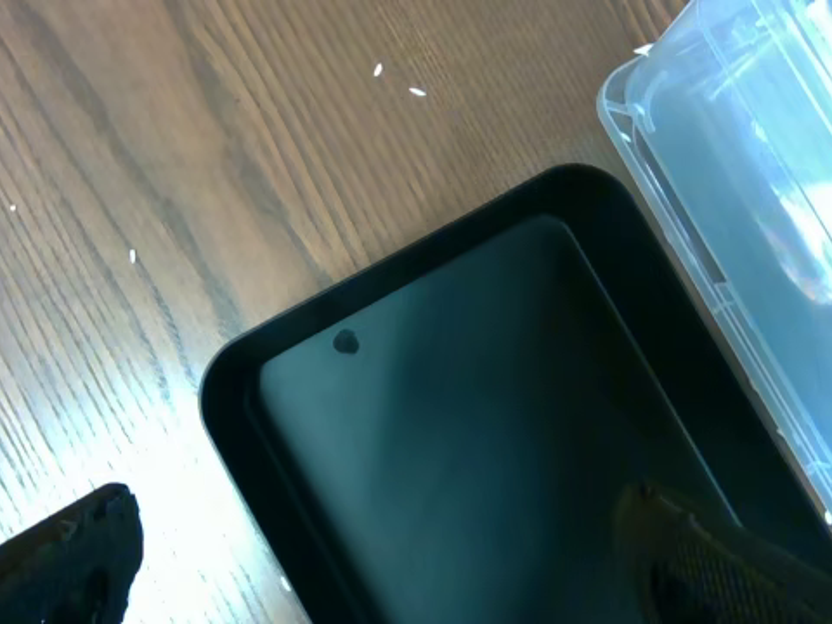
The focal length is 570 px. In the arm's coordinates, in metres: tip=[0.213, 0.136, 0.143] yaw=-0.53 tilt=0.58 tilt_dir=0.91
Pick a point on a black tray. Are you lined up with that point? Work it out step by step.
Black tray: at (442, 413)
Where the gripper would land: (342, 430)
Error right in the picture ≈ 0.045 m
Error up in the picture ≈ 0.008 m
Picture right, in the arm's axes = (cos(yaw), sin(yaw)) = (cos(-0.53), sin(-0.53)) = (0.863, -0.506)
Picture up, in the arm's axes = (-sin(yaw), cos(yaw)) = (0.506, 0.863)
Move = error right × picture right + error up × picture up = 0.045 × (0.863, -0.506) + 0.008 × (0.506, 0.863) = (0.043, -0.016) m
Target = tip + move = (0.213, 0.136) + (0.043, -0.016) = (0.256, 0.120) m
Distance to move = √(0.043² + (-0.016)²) = 0.046 m
Lined up (within 0.02 m)? 0.046 ≥ 0.02, so no
